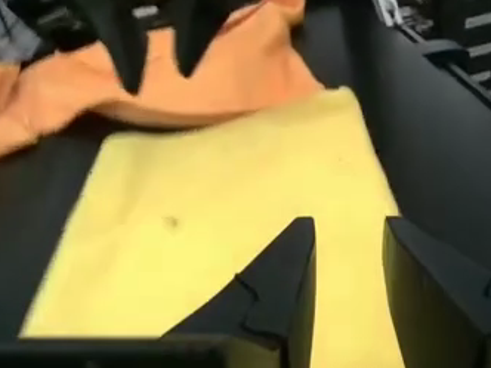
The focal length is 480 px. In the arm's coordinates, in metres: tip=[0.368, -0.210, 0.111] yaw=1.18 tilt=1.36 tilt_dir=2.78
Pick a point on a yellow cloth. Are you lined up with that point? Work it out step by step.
Yellow cloth: at (228, 213)
Spot straight below the gripper: below the picture
Error right in the picture ≈ -0.075 m
Error up in the picture ≈ 0.157 m
Picture right, in the arm's axes = (cos(yaw), sin(yaw)) = (cos(1.18), sin(1.18)) = (0.381, 0.925)
Picture up, in the arm's axes = (-sin(yaw), cos(yaw)) = (-0.925, 0.381)
Move = error right × picture right + error up × picture up = -0.075 × (0.381, 0.925) + 0.157 × (-0.925, 0.381) = (-0.174, -0.010) m
Goal = tip + move = (0.368, -0.210) + (-0.174, -0.010) = (0.194, -0.220) m
Distance to move = √((-0.174)² + (-0.010)²) = 0.174 m
Lined up (within 0.02 m)? 0.174 ≥ 0.02, so no
